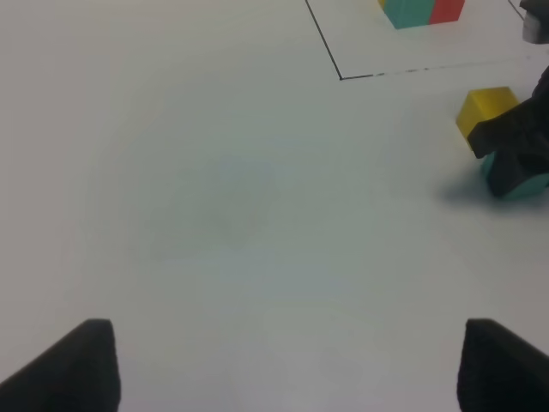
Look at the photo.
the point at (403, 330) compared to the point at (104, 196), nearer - the point at (403, 330)
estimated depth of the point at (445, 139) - 49.5 cm
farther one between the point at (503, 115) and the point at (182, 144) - the point at (182, 144)
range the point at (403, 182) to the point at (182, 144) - 20.3 cm
